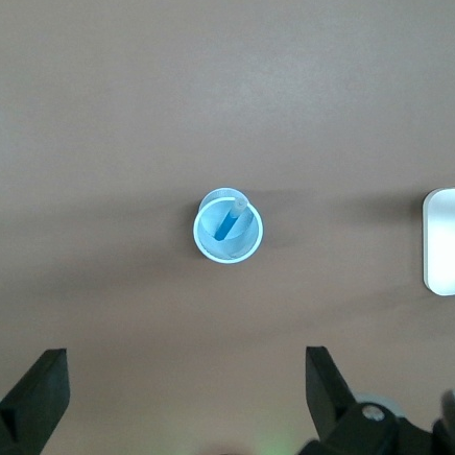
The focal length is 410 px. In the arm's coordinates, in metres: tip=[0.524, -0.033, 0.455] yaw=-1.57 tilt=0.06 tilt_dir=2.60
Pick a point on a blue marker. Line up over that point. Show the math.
Blue marker: pixel (239, 205)
Spot straight below the gripper: (210, 204)
Error right in the picture ≈ 0.038 m
Error up in the picture ≈ -0.002 m
Picture right, in the arm's axes = (cos(yaw), sin(yaw)) = (cos(-1.57), sin(-1.57)) = (0.001, -1.000)
Picture up, in the arm's axes = (-sin(yaw), cos(yaw)) = (1.000, 0.001)
Move = error right · picture right + error up · picture up = 0.038 · (0.001, -1.000) + (-0.002) · (1.000, 0.001) = (-0.002, -0.038) m
Goal = tip + move = (0.524, -0.033) + (-0.002, -0.038) = (0.522, -0.071) m
Distance to move = √((-0.002)² + (-0.038)²) = 0.038 m
Lined up before moving (within 0.02 m)? 0.038 ≥ 0.02, so no
